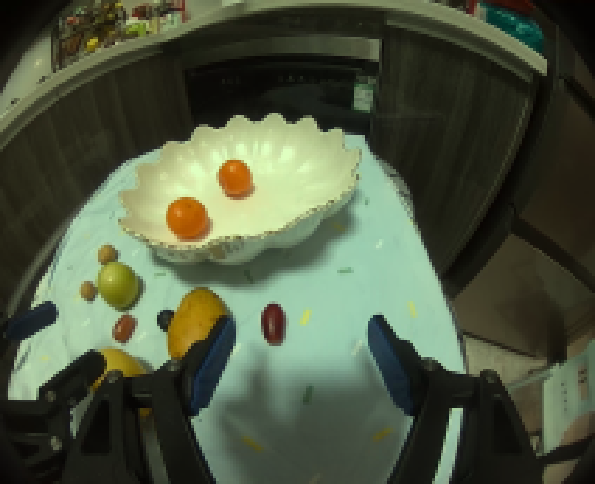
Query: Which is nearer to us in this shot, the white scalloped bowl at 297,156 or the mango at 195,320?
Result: mango
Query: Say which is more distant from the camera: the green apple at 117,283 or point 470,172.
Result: point 470,172
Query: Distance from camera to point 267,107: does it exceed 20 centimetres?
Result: Yes
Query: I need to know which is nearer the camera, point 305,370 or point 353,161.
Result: point 305,370
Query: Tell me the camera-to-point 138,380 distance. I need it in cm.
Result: 6.3
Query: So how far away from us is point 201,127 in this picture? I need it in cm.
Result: 29.7
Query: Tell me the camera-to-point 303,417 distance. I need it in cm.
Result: 13.3
